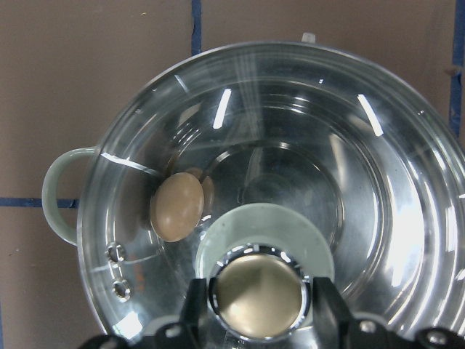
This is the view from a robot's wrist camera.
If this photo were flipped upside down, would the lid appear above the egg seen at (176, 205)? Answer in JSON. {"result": "no"}
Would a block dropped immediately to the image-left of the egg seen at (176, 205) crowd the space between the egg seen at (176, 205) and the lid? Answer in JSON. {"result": "no"}
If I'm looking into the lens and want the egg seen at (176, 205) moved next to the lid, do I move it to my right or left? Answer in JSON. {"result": "left"}
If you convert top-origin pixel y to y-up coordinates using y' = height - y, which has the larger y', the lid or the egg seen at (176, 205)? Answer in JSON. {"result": "the lid"}
